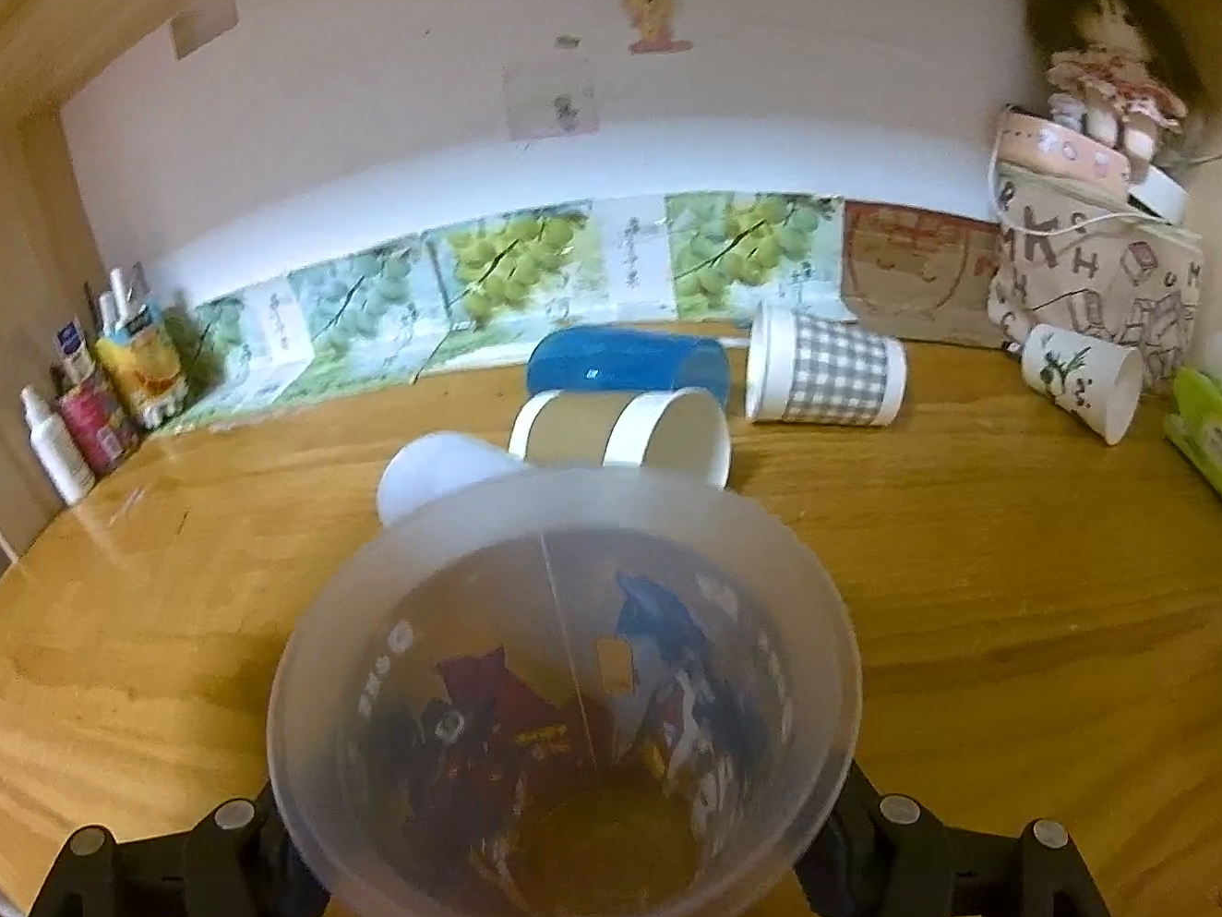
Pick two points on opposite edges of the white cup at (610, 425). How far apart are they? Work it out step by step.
True size: about 9.5 cm
Edges: (520, 415), (730, 440)
Size in pixels = sqrt((730 - 520)^2 + (440 - 415)^2) = 211 px
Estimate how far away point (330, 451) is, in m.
0.366
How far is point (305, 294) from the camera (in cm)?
48.1
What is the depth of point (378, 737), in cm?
8.8
